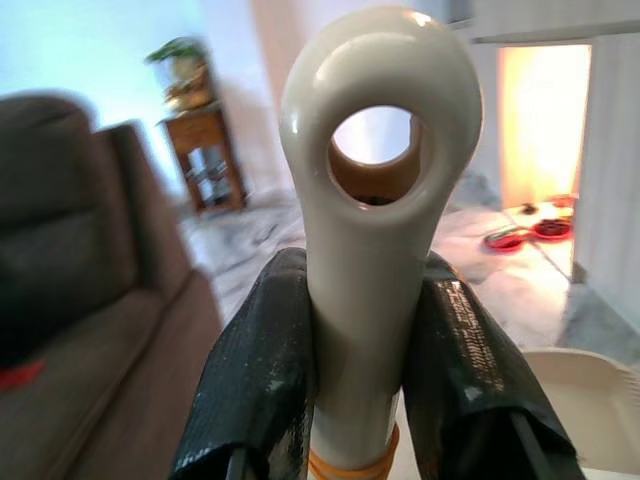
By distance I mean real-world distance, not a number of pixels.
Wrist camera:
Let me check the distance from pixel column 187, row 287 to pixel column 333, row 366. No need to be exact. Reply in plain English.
The direct distance between pixel column 187, row 287 and pixel column 333, row 366 works out to 93 centimeters.
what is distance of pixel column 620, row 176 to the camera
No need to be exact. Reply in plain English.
From the lens, pixel column 620, row 176 is about 104 centimeters away.
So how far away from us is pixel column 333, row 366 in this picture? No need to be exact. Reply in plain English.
Pixel column 333, row 366 is at a depth of 8 centimeters.
